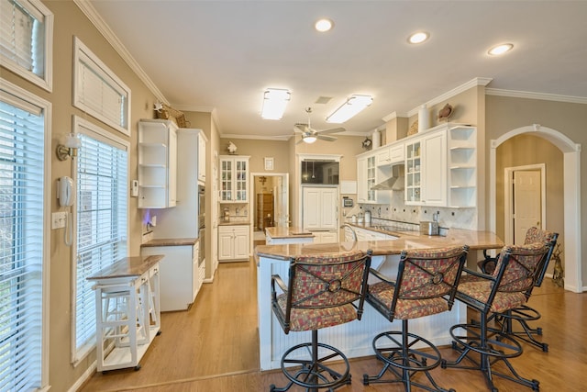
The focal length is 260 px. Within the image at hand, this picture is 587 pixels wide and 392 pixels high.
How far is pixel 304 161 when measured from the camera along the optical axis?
18.9 feet

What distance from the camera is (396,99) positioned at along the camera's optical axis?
4023mm

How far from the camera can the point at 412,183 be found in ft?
14.0

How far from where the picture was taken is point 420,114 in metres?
4.04

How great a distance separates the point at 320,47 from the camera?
8.52 feet

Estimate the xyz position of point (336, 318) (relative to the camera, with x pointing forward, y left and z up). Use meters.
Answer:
(1.65, -0.27, -0.78)

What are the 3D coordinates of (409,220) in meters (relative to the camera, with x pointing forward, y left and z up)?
(4.85, -2.17, -0.46)

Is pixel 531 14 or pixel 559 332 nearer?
pixel 531 14

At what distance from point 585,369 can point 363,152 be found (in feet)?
15.3

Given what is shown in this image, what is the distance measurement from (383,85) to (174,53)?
8.54 ft

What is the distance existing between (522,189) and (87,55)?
694 cm

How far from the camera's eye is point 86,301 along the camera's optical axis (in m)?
2.20

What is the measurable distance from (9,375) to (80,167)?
1.41 metres

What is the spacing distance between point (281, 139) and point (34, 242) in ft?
17.9

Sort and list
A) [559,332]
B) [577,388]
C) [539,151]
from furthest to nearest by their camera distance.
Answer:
[539,151] → [559,332] → [577,388]

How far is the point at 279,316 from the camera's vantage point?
175 centimetres

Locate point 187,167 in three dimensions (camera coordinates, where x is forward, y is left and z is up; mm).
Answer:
(3809, 1556, 418)

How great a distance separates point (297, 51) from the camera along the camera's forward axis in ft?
8.79

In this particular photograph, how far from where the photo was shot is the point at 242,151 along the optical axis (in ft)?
21.1

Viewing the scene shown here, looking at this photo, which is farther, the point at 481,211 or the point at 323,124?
the point at 323,124

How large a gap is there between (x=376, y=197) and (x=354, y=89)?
2.50 meters

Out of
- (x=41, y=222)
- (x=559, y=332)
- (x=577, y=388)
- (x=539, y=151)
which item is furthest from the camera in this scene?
(x=539, y=151)
